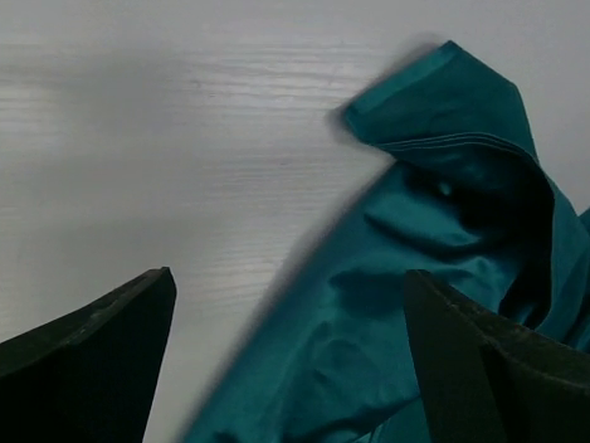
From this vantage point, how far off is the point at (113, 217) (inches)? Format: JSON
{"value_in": 8.9}
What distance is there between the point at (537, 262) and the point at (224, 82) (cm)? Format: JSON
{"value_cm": 19.6}
